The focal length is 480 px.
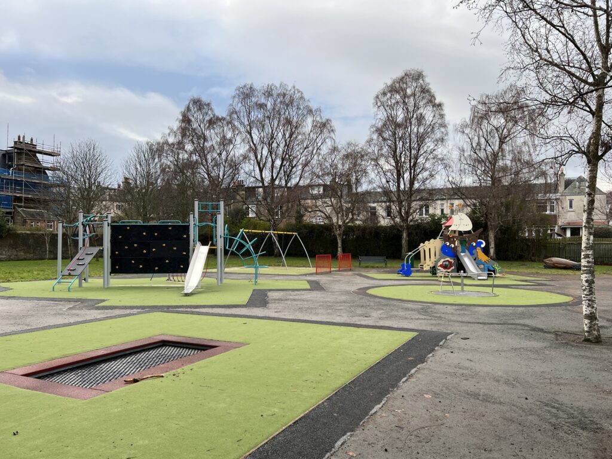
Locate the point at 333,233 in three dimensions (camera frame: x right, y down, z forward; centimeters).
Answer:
(248, 41, 4353)

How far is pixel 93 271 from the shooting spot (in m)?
25.4

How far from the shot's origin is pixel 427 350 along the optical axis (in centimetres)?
695

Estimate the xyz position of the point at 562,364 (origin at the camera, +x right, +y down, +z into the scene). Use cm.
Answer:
(334, 176, 621)

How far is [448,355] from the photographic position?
6.67 metres

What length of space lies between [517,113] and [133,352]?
749 centimetres

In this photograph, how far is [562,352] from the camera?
22.8 feet

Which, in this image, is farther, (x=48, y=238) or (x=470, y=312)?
(x=48, y=238)

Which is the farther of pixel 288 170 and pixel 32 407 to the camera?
pixel 288 170

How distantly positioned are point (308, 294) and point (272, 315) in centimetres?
455

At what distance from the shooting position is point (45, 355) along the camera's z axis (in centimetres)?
655

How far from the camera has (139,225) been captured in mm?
17031

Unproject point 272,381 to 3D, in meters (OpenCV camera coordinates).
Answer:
(-0.37, 1.68, 5.26)

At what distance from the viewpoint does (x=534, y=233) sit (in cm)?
3838

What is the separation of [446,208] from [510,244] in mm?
19241

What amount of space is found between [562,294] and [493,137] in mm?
20816

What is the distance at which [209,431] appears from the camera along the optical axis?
382 centimetres

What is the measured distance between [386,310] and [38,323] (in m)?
7.46

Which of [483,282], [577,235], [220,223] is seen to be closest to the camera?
[220,223]

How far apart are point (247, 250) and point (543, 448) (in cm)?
4021

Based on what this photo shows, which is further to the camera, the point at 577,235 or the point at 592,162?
the point at 577,235

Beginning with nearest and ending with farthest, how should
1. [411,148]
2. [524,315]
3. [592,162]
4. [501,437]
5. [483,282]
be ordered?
[501,437]
[592,162]
[524,315]
[483,282]
[411,148]

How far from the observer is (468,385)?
5.25 meters
